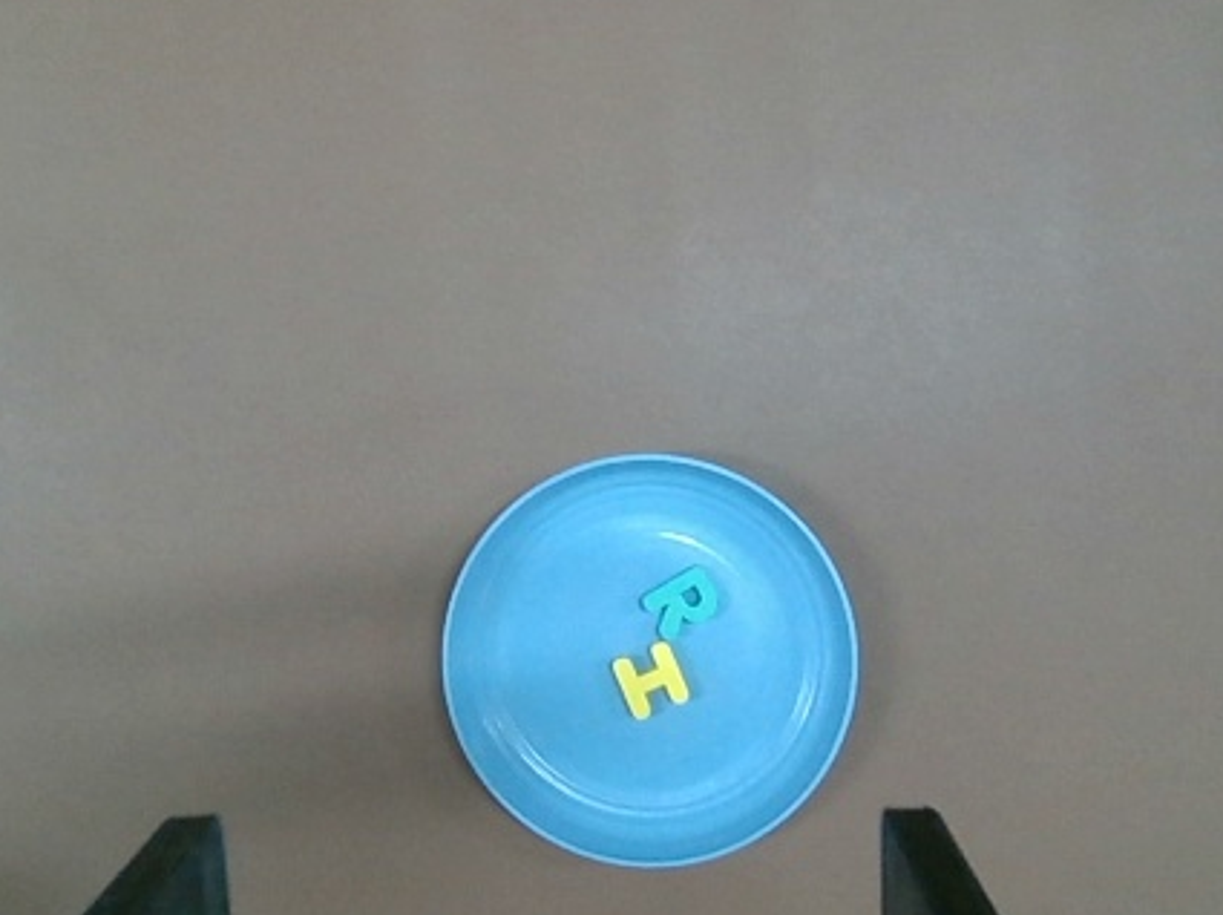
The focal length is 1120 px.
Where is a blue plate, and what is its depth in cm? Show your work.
Position in the image: (654, 648)
Edges: (444, 660), (856, 660)
Size in pixels = 856 − 444 = 412 px
Real size ≈ 19.6 cm
Depth = focal length × real size ÷ size in pixels = 1120 × 19.6 ÷ 412 = 53.3 cm
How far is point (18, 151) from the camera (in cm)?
56.7
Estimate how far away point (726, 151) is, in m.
0.552
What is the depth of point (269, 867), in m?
0.561
